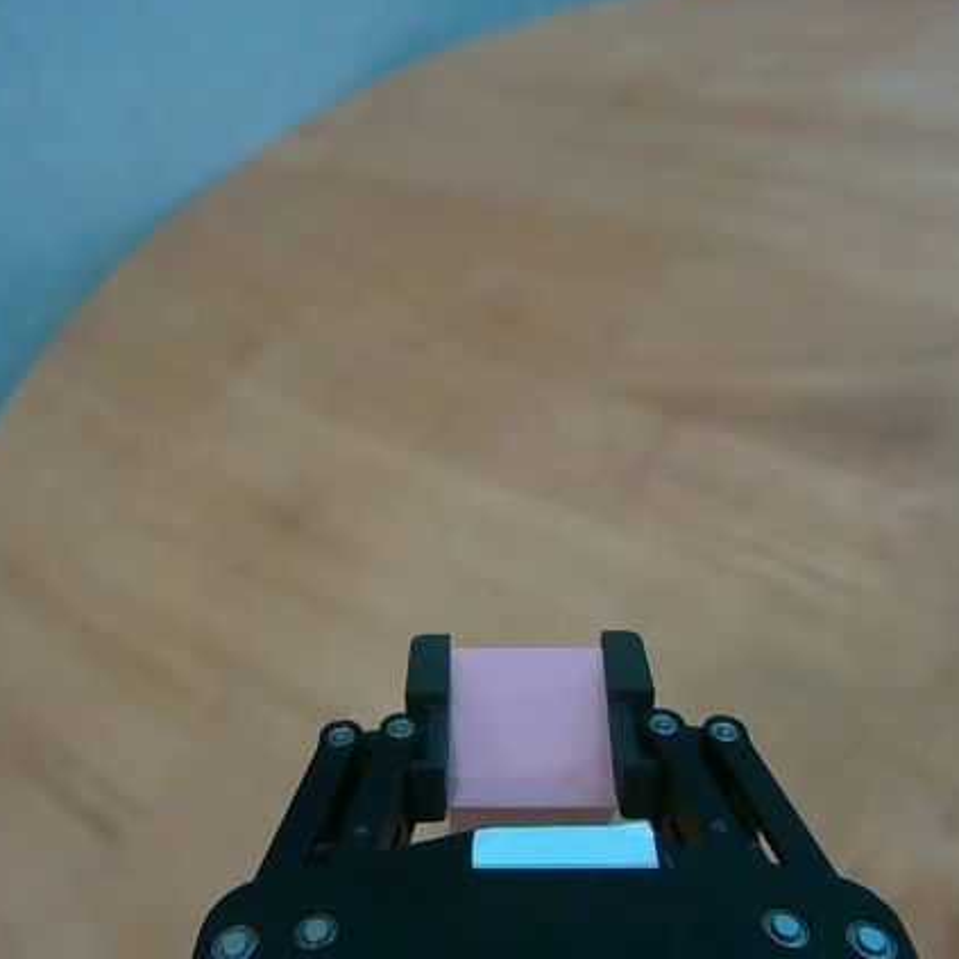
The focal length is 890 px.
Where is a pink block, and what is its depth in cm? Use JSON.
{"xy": [529, 708], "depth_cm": 16.0}
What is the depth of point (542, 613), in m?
0.255
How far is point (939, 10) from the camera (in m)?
0.401
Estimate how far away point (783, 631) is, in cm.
23.6
